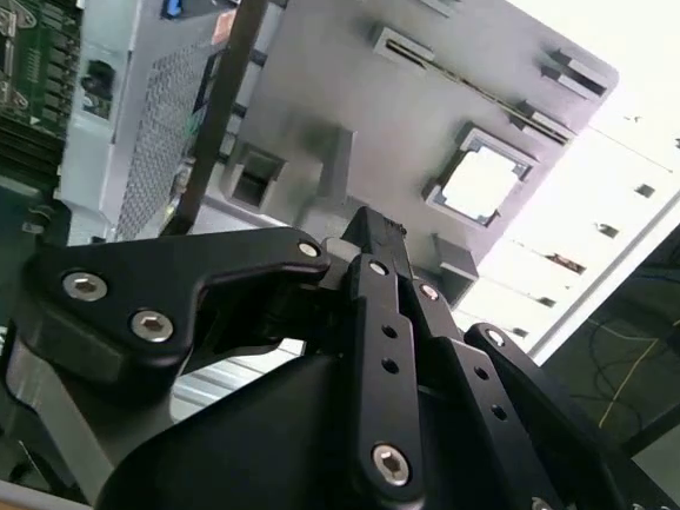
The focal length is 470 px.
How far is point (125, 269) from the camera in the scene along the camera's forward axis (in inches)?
3.17

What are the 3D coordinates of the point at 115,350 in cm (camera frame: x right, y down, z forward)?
(-3.2, 1.4, 6.6)

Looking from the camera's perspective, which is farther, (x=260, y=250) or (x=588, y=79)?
(x=588, y=79)

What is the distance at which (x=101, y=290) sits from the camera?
0.074 m

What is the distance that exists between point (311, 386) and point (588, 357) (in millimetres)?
1655

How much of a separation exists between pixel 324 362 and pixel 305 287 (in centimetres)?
2.5

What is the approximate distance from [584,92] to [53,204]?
1.245ft

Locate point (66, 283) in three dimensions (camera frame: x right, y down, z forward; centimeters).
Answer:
(-4.2, 0.4, 7.2)

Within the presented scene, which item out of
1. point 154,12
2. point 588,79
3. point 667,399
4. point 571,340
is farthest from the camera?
point 667,399

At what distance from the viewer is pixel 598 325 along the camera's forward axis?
141.3 centimetres

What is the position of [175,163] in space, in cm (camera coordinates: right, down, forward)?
(-10.5, -5.9, 29.7)

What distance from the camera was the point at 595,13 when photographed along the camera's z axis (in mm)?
292

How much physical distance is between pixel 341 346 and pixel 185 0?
0.163 meters

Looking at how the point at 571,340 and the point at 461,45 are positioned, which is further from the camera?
the point at 571,340

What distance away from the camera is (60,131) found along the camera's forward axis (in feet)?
1.081

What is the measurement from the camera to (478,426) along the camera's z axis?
0.080 meters

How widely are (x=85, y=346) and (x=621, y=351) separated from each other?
1717 mm

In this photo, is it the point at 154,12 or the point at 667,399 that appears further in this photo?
the point at 667,399

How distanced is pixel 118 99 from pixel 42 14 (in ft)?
0.615

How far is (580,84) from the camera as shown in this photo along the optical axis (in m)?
0.288

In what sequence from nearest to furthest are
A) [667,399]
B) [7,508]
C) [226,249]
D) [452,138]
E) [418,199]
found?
[226,249] < [452,138] < [418,199] < [7,508] < [667,399]

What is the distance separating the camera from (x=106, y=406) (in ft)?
0.227

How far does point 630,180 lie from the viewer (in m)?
0.351
